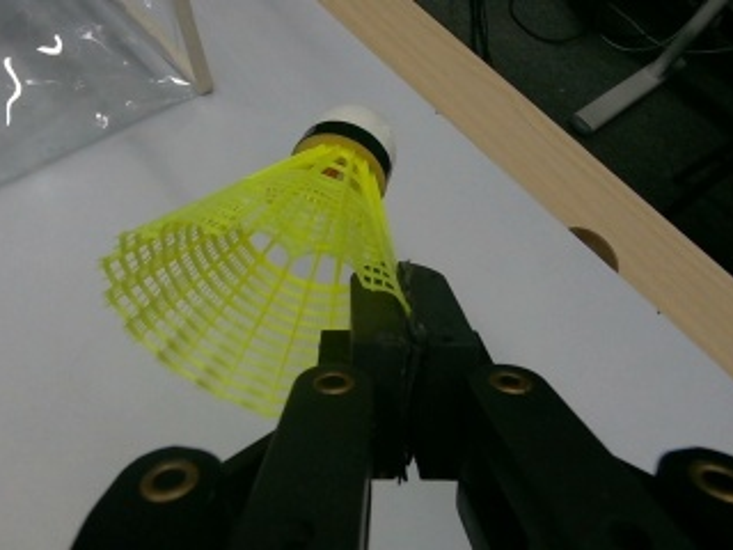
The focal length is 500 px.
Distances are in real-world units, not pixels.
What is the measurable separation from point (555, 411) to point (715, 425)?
29.9cm

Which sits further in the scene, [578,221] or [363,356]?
[578,221]

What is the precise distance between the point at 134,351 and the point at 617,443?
26.5 cm

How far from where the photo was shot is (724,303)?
361 millimetres

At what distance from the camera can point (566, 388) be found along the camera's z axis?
0.942 feet

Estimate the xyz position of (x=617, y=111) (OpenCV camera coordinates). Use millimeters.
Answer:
(660, -433, 1326)

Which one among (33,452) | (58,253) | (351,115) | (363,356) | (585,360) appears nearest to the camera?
(363,356)

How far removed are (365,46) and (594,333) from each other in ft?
0.86

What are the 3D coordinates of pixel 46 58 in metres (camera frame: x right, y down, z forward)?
(-0.211, -0.143, 0.319)

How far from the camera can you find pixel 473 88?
41.0 cm

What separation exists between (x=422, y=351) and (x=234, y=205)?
0.05m

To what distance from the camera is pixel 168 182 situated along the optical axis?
297 mm

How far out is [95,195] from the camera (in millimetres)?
284

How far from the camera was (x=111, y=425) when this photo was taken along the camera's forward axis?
0.769 feet

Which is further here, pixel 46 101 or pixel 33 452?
pixel 46 101

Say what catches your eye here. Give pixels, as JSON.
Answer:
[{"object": "shuttlecock", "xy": [255, 292]}]

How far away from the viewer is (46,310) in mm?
251

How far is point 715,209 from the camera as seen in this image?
1.27 m
